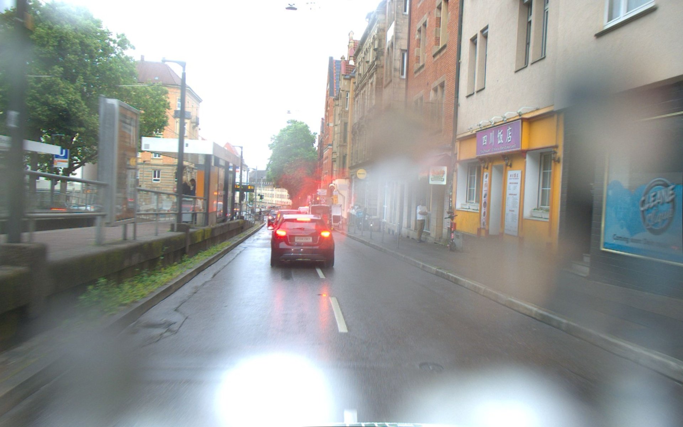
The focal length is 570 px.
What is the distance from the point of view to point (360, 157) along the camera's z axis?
170ft

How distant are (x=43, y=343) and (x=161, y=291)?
4.13 meters

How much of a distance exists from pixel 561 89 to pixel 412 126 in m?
17.3

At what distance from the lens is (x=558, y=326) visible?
798 centimetres

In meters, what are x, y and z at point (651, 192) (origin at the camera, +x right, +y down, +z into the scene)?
(5.33, -0.29, 10.06)

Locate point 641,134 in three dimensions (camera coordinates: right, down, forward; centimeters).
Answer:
(599, -147, 1169)

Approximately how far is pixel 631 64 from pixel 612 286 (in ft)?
13.0

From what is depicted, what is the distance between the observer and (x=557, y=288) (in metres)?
10.8

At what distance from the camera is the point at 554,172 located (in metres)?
14.6

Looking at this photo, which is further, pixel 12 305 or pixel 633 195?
pixel 633 195

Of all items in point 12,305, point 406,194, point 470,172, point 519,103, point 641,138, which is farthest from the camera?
point 406,194

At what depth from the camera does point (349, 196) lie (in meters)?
57.6

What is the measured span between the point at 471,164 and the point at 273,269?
932 cm

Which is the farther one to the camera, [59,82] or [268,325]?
[59,82]

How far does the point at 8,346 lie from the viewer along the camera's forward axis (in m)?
5.34

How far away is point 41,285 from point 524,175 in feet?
41.1

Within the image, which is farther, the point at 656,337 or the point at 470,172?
the point at 470,172

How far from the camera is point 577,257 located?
1306 centimetres

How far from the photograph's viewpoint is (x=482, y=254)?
18.3 meters

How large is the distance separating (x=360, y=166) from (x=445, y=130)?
26176mm

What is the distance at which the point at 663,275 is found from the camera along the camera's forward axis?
9.60 m

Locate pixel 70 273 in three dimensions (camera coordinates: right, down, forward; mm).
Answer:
(-3145, 681, 6523)

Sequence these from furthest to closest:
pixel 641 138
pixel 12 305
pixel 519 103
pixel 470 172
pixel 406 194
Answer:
pixel 406 194 → pixel 470 172 → pixel 519 103 → pixel 641 138 → pixel 12 305
